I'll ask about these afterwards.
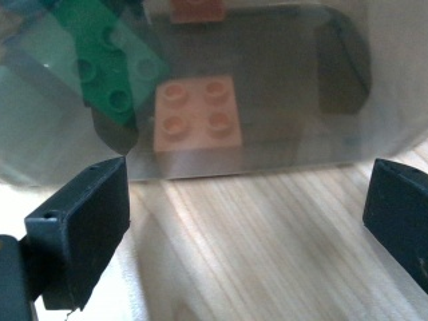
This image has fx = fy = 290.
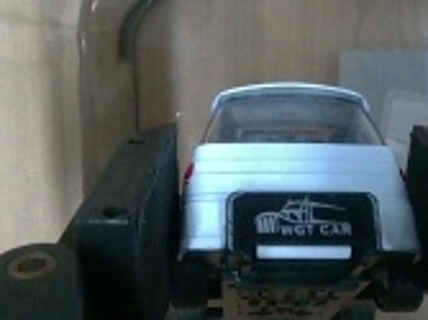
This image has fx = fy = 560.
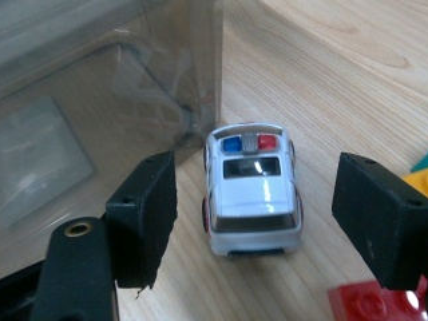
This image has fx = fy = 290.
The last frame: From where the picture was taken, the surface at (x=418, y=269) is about 0.06 meters away.
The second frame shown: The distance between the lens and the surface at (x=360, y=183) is 0.09 meters.
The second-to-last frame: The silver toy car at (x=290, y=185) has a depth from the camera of 0.09 meters.
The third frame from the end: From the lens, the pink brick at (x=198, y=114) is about 0.08 meters away.
